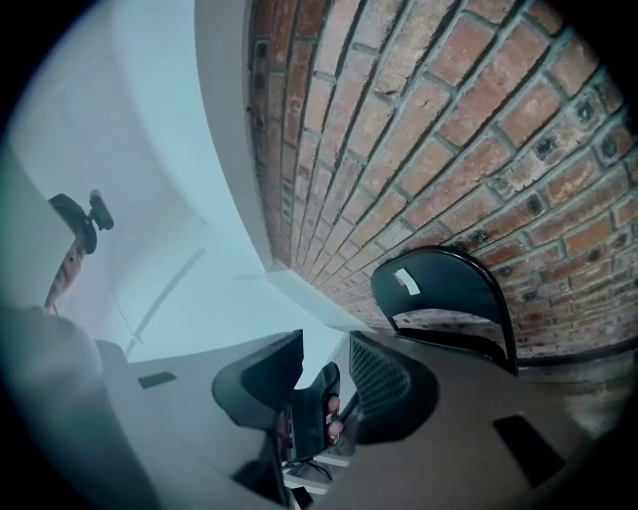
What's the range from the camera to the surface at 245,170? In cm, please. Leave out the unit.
37.3
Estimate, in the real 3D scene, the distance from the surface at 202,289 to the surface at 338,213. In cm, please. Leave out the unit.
136.4
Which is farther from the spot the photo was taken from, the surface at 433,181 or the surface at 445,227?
surface at 445,227
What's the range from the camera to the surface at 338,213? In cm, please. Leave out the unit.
40.6
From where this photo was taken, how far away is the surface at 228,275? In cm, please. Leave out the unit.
117.9
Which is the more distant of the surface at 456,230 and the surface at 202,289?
surface at 202,289
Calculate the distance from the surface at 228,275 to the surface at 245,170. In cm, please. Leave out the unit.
107.8
